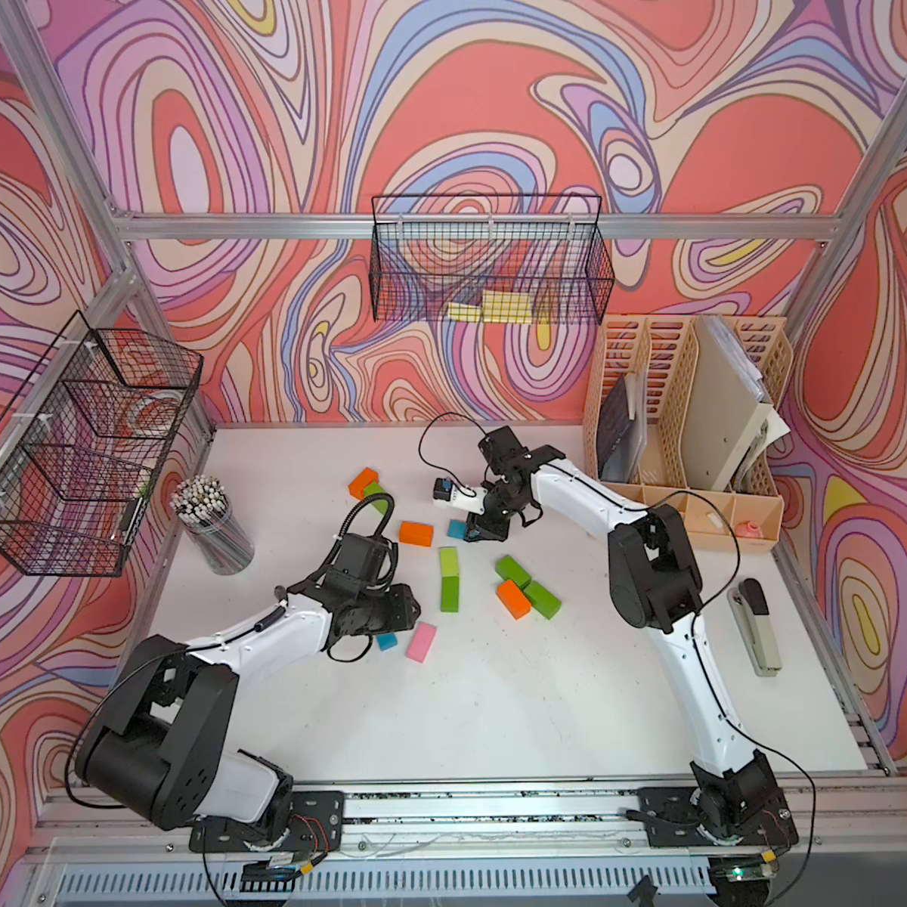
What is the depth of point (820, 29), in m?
0.74
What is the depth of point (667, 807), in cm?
75.4
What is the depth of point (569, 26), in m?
0.75
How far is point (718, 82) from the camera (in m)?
0.79
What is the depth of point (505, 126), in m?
0.83
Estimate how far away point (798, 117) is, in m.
0.82
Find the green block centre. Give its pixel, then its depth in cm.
(449, 588), 97.4 cm
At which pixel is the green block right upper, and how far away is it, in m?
(508, 568), 0.988 m
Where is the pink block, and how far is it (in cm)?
(422, 636), 92.0 cm
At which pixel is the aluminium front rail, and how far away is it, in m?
(885, 818), 0.767 m
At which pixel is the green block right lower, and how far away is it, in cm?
(546, 603), 93.9 cm
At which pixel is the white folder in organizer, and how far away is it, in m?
(729, 419), 0.883 m
